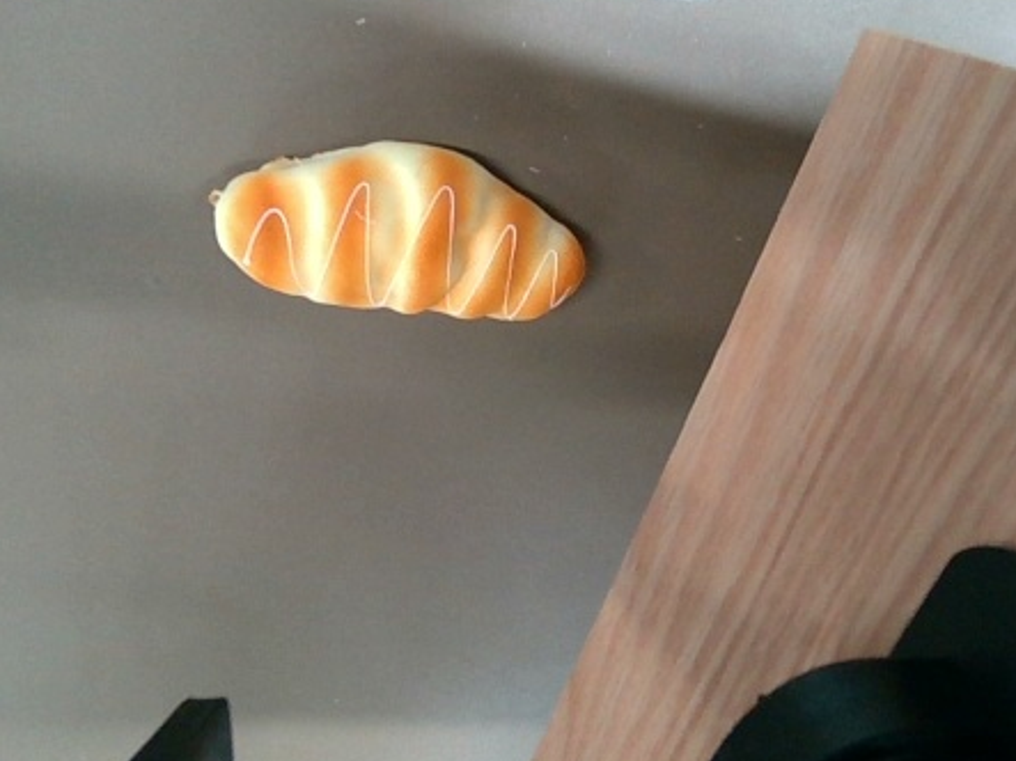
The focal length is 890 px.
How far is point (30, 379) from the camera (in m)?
0.331
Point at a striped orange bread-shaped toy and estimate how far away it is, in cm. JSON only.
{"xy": [377, 225], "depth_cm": 30.2}
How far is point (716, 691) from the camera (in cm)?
18.0
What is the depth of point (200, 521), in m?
0.380
